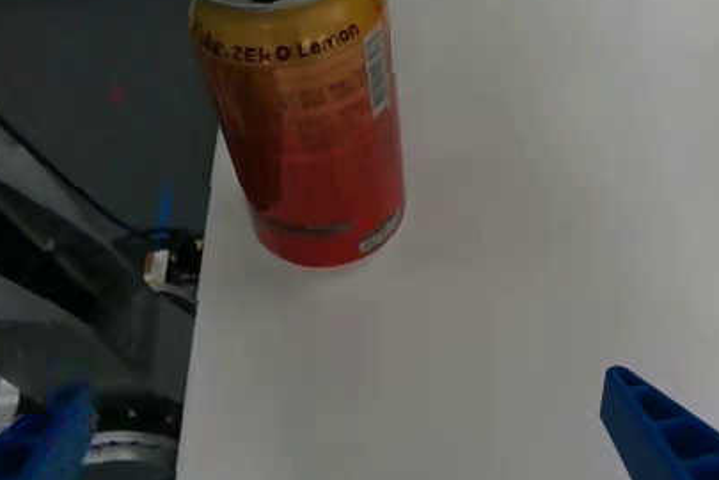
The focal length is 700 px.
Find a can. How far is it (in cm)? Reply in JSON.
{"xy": [295, 47], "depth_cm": 20.3}
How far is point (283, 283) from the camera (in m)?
0.28
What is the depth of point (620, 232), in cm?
27.9
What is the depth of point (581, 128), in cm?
32.4
